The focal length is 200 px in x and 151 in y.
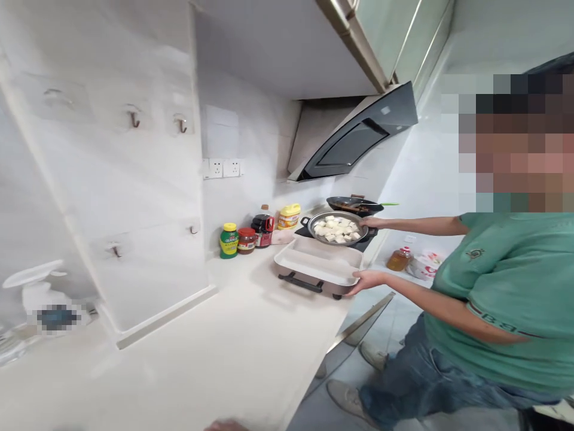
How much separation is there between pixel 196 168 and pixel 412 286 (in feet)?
2.34

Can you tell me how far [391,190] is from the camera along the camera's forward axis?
160.2 cm

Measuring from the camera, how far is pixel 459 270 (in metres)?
0.52

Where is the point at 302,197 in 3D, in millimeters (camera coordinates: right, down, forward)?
(109, -177, 1441)

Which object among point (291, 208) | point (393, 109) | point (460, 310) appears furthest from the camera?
point (291, 208)

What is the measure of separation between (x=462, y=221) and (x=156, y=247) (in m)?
0.99

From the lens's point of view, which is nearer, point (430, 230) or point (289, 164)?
point (430, 230)

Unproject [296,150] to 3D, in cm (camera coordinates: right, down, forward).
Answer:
(4.8, -44.4, 102.6)

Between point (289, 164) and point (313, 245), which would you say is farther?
point (289, 164)

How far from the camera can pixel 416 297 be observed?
1.852 feet

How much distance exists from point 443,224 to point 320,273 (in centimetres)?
56.0

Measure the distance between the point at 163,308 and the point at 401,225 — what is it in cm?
96.4

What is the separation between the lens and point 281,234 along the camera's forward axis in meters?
1.18

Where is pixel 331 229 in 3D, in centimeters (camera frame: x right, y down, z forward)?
(20.9, 9.1, 95.2)

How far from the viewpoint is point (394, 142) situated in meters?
1.50

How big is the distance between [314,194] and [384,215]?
1.835 feet

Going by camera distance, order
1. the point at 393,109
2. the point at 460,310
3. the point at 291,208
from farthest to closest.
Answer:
the point at 291,208 > the point at 393,109 > the point at 460,310

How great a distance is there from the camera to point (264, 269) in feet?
2.64

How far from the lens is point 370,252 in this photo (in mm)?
1108

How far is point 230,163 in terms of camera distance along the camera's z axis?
726 millimetres

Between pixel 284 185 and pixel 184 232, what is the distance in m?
0.79

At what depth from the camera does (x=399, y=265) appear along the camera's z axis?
7.809 feet
